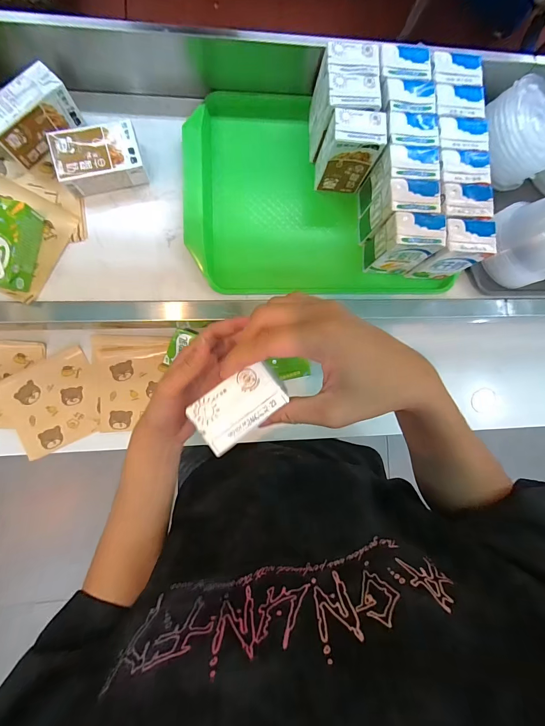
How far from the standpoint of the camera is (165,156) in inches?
19.05

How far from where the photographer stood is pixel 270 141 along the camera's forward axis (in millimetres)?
497

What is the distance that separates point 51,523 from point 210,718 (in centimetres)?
158.9

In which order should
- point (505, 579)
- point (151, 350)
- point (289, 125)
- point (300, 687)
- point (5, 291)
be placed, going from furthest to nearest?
point (151, 350) > point (289, 125) > point (5, 291) > point (505, 579) > point (300, 687)

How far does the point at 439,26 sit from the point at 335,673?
219.8cm

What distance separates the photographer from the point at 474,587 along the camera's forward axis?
0.216 metres

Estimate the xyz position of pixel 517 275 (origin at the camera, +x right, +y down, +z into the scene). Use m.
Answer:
(0.356, -0.128, 0.481)

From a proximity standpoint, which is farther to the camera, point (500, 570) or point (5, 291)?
point (5, 291)

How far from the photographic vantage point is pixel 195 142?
458mm

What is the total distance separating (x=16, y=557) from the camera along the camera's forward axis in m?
1.313

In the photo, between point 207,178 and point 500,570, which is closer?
point 500,570

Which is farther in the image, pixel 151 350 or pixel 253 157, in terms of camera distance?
pixel 151 350

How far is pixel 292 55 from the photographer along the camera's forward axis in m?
0.521

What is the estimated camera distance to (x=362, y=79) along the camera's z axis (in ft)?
1.312

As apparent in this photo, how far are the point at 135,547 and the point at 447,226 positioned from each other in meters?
0.499

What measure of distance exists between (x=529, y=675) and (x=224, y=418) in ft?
0.691

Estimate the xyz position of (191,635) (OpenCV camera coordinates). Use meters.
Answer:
(-0.052, 0.173, 0.210)

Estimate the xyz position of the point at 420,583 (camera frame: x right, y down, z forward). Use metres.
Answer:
(0.097, 0.144, 0.216)

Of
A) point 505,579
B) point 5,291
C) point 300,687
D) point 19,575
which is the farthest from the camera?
point 19,575

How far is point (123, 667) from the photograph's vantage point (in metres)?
0.205

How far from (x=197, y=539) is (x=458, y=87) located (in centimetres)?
60.3

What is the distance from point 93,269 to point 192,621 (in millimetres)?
435

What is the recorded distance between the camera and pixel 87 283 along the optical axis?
460 mm
